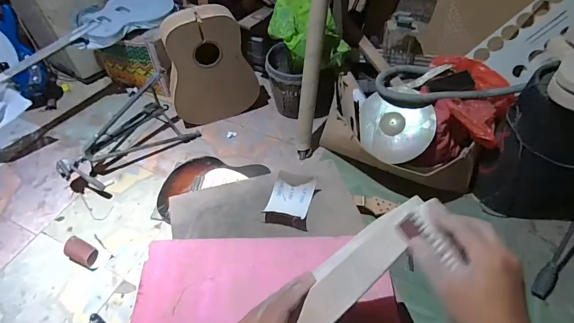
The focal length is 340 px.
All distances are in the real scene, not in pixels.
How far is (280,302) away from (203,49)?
1205mm

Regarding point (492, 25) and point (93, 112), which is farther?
point (93, 112)

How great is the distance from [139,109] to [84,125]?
12.54 inches

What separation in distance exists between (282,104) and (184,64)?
1.498 feet

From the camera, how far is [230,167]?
53.41 inches

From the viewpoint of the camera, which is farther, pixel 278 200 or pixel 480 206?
pixel 480 206

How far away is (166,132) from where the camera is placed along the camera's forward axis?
154.5 cm

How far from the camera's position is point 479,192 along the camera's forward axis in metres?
1.303

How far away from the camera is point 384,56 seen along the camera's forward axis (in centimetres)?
143.9

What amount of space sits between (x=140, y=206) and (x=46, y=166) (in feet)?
1.547

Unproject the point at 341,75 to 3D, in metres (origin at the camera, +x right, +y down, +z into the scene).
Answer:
(0.218, -0.346, 1.356)

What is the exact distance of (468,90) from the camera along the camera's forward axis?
125.4 centimetres

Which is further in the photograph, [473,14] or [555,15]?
[473,14]

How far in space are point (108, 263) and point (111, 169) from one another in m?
0.425

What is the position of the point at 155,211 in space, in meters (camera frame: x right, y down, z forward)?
(-0.498, 0.191, 1.278)

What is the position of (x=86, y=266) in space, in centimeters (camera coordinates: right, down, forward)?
(-67.8, 35.4, 114.3)

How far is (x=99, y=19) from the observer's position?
4.744ft

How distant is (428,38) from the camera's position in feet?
4.935

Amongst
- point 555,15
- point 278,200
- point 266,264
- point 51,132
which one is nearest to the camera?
point 266,264

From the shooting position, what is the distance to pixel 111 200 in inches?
52.09

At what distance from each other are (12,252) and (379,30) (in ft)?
5.719

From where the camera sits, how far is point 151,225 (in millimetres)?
1249

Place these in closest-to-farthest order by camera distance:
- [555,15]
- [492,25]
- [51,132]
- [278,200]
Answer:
[278,200], [555,15], [492,25], [51,132]
